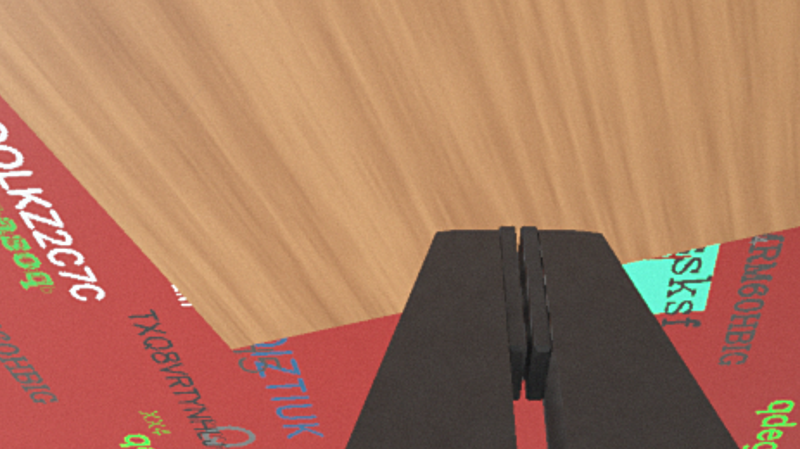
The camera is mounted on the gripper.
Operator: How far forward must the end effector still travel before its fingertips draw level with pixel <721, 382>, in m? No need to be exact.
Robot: approximately 0.11 m
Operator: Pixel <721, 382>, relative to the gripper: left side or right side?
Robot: right
